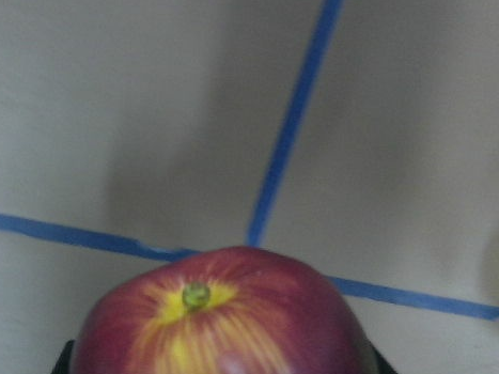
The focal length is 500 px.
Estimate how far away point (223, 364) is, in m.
0.130
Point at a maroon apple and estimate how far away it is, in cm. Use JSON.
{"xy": [232, 339], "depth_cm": 13.4}
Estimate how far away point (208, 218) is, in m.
0.278
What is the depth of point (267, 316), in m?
0.139
